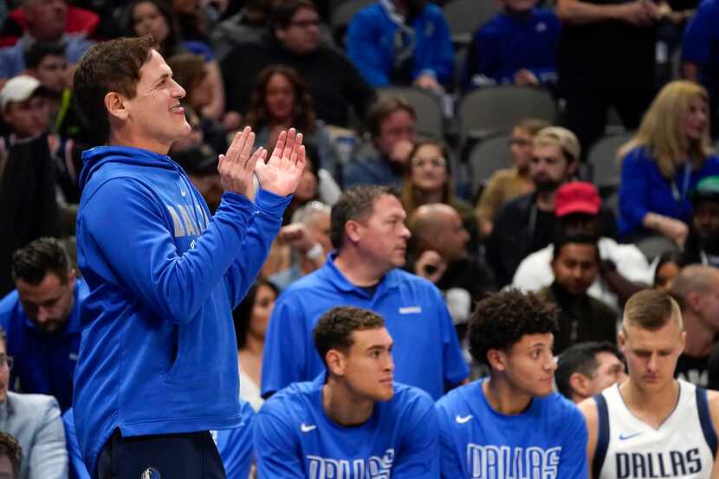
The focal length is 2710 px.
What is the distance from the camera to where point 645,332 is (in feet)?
34.0

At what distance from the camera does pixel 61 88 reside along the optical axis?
18219mm

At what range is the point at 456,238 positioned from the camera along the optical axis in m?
14.2

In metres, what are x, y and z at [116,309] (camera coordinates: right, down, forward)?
(-0.56, 0.16, 6.20)

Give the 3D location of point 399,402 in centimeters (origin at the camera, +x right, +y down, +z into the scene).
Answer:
(15, 61, 1018)

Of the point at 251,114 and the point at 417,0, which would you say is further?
the point at 417,0

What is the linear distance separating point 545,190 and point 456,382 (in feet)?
15.6

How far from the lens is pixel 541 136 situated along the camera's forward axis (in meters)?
16.7

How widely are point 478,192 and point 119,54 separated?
11915mm

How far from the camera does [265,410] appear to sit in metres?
10.2

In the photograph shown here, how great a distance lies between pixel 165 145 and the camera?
6543mm

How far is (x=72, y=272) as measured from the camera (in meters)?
11.6

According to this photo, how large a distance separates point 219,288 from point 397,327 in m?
4.89

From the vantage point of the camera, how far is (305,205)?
15.6 m

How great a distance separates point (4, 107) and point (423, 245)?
3017mm

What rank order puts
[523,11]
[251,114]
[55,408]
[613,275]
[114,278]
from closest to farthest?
[114,278] < [55,408] < [613,275] < [251,114] < [523,11]

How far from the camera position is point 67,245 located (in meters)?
13.5

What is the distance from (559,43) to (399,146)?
3.17 metres

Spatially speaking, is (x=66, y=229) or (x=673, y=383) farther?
(x=66, y=229)

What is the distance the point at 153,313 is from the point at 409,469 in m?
3.91

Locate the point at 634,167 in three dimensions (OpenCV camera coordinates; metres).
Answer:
(1.72, -0.45, 16.94)

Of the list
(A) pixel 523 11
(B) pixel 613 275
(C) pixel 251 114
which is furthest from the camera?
(A) pixel 523 11

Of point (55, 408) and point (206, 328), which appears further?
point (55, 408)
